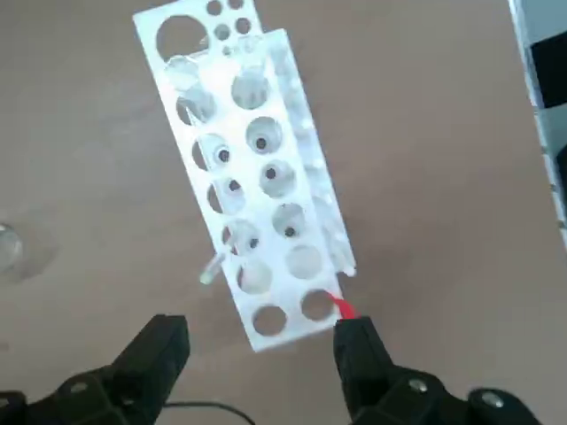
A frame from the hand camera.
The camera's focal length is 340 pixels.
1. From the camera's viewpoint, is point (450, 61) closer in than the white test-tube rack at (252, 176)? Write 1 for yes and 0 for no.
0
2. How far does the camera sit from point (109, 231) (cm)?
30.7
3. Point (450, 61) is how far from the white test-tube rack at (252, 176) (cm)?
23.0
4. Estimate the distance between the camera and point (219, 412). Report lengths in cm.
34.2
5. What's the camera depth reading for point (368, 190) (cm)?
32.2
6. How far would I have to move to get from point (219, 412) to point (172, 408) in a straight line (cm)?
4.6
